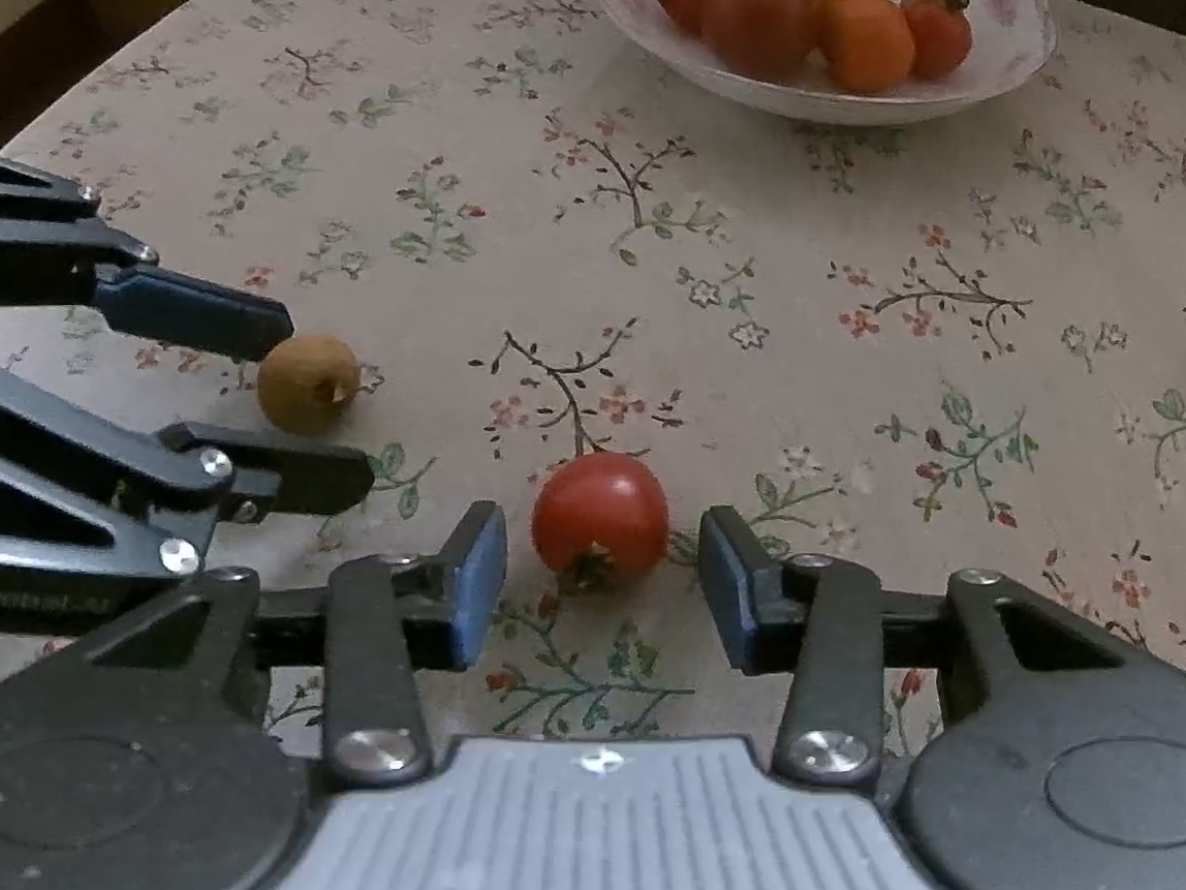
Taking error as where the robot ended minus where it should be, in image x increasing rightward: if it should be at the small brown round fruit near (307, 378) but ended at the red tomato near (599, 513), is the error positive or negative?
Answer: Positive.
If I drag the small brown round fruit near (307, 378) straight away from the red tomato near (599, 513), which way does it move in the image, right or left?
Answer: Left.
